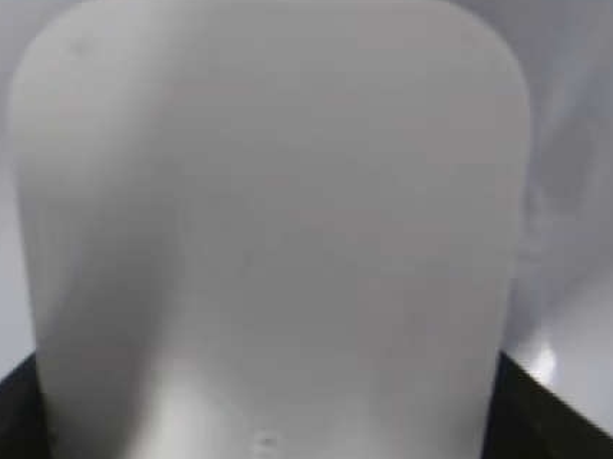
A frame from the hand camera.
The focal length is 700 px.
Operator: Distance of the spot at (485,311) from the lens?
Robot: ~98 millimeters.
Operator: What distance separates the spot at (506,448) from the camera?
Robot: ~91 millimeters.
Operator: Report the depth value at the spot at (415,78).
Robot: ~85 millimeters.
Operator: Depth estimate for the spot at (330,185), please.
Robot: ~88 millimeters.
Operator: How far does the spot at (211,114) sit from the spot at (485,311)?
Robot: ~46 millimeters.
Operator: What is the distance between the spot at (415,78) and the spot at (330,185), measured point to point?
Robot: ~16 millimeters.
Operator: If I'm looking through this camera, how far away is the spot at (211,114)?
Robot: ~85 millimeters.
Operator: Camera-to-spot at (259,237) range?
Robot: ~90 millimeters.
